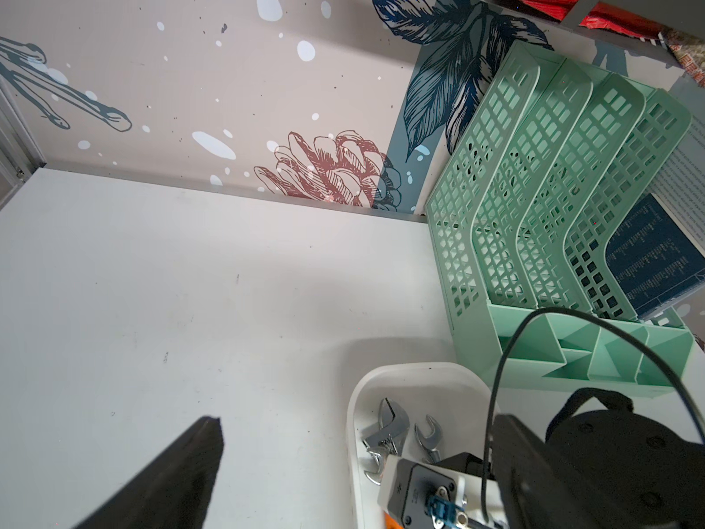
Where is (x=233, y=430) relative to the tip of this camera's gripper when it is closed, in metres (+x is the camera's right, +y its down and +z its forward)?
(-0.123, 0.109, 0.212)

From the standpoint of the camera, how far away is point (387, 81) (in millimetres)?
435

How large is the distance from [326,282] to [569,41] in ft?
1.53

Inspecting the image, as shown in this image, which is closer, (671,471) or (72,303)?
(671,471)

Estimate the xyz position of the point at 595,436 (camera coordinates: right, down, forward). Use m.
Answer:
(0.123, 0.081, 0.149)

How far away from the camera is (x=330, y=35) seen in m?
0.39

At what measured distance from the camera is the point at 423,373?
33.8 cm

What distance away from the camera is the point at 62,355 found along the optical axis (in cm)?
31.4

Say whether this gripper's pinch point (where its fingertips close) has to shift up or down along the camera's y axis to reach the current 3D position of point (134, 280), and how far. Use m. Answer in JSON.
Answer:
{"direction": "up", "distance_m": 0.030}

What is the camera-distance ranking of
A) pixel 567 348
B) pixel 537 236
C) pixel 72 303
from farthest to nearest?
pixel 537 236, pixel 567 348, pixel 72 303

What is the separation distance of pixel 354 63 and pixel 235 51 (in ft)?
0.52

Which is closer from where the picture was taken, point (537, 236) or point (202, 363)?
point (202, 363)

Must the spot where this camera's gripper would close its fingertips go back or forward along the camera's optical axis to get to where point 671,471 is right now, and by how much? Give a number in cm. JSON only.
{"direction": "forward", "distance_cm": 2.9}

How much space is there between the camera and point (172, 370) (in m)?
0.33

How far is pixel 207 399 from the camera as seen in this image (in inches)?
12.58

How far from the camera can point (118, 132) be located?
456 millimetres

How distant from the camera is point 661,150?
1.312ft

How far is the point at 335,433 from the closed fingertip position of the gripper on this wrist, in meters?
0.26

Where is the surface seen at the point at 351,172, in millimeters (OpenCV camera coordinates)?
(-2, -155, 533)

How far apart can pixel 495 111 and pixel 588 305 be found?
277 millimetres

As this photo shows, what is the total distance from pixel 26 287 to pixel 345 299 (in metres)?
0.37

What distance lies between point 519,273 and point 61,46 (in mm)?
662

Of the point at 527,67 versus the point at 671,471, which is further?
the point at 527,67

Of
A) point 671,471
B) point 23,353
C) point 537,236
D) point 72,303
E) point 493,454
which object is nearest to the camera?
point 493,454

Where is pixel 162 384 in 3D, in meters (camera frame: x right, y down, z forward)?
(-0.200, 0.118, 0.319)

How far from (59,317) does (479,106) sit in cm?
59.1

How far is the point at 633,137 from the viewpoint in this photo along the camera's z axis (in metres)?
0.44
